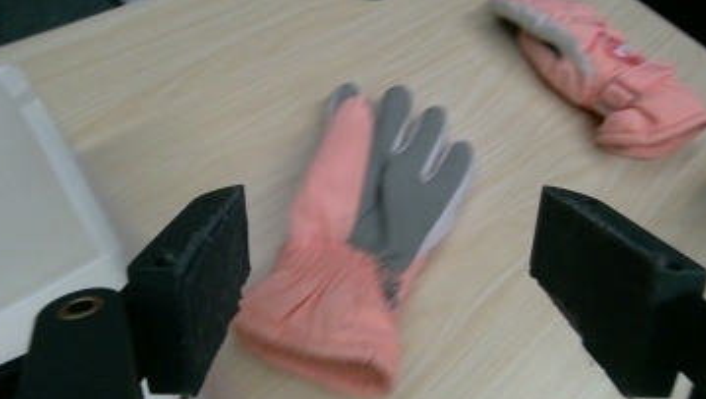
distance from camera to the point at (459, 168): 30.0 cm
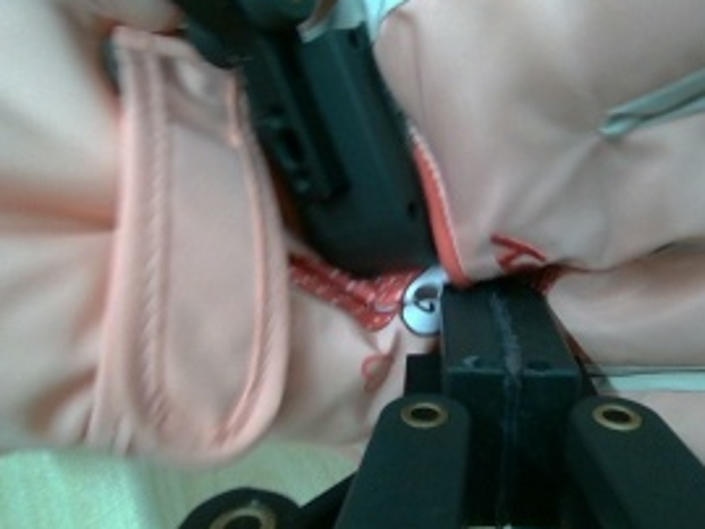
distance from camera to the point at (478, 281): 9.2 cm
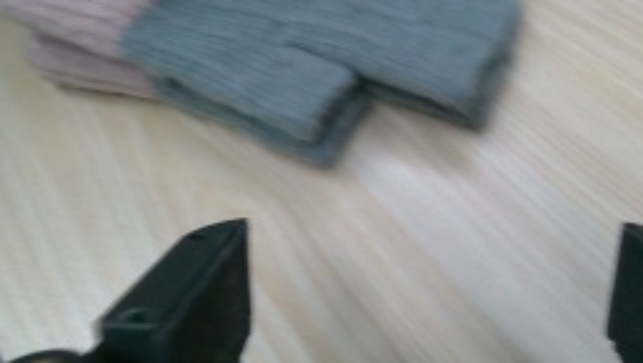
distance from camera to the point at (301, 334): 13.8 cm
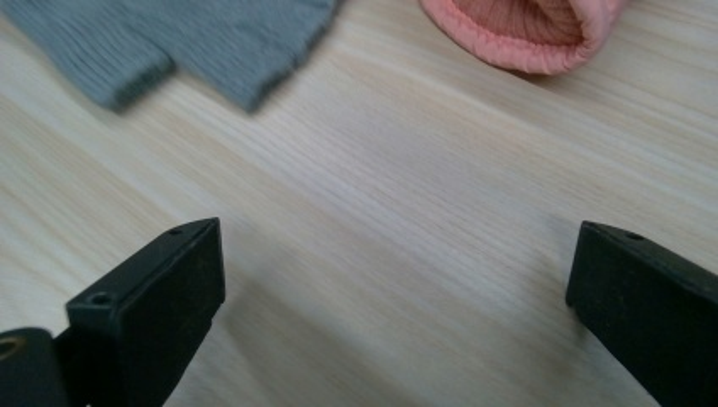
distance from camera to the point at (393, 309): 9.6 cm
